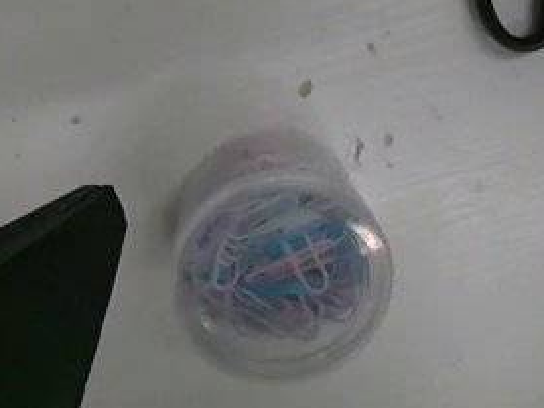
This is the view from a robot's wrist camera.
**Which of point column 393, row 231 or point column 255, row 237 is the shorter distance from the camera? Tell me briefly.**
Point column 255, row 237 is the nearer one.

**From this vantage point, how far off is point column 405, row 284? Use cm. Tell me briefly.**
Roughly 26.9 cm.

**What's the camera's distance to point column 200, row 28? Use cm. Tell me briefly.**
Depth: 23.7 cm.

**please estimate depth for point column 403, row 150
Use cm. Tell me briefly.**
Somewhere near 25.4 cm.

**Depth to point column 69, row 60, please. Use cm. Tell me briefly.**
I'd say 23.7 cm.

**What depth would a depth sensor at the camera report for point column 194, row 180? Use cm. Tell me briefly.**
25.2 cm.

